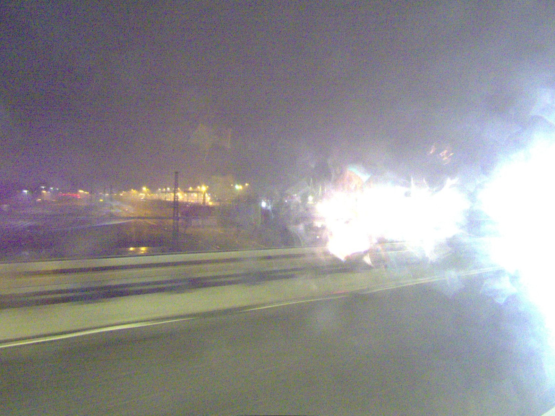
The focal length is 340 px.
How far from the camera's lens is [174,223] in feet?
27.0

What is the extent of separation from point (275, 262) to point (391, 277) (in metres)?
2.80

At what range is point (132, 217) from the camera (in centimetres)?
778

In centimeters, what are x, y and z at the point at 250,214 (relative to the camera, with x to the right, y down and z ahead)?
(-73, 18, 933)

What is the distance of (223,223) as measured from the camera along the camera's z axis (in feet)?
29.4

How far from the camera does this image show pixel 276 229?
9.78 meters

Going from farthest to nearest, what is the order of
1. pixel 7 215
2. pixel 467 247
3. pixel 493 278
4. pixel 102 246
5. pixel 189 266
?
pixel 467 247, pixel 493 278, pixel 102 246, pixel 7 215, pixel 189 266

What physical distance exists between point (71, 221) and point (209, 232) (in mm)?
3042

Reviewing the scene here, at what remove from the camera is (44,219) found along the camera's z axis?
6947 millimetres

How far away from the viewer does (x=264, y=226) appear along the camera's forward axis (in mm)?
9597

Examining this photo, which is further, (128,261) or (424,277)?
(424,277)

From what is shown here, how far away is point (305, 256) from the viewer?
6637 mm

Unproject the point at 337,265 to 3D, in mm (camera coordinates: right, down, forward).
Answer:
(1427, 1318, 8101)

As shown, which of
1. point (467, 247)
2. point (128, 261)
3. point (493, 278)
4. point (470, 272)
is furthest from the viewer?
point (467, 247)

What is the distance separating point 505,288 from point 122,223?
8285mm

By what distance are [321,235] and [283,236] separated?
4.69ft

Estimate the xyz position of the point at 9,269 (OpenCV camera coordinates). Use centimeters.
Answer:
(-334, 74, 425)

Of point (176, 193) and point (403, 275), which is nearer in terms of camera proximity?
point (403, 275)

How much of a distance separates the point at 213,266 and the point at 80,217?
3.54 m

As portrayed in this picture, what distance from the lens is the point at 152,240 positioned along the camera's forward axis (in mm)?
7935

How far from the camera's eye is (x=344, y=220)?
11241 millimetres

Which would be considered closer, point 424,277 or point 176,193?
point 424,277

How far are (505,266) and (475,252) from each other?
4.04ft
